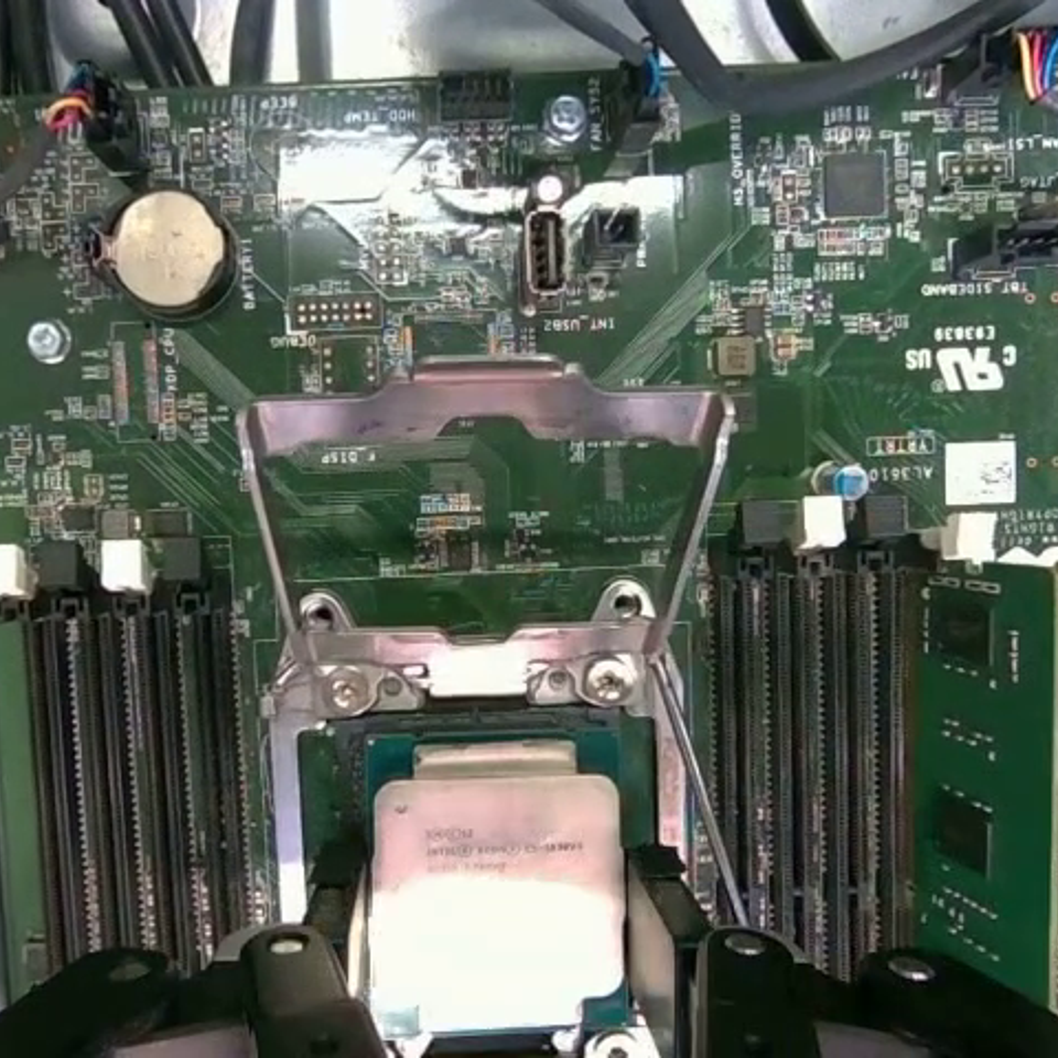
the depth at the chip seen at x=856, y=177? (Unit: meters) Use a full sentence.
The chip seen at x=856, y=177 appears at a camera distance of 0.16 meters.

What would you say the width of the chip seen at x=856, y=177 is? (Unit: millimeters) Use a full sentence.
Side to side, the width of the chip seen at x=856, y=177 is about 11 millimeters.

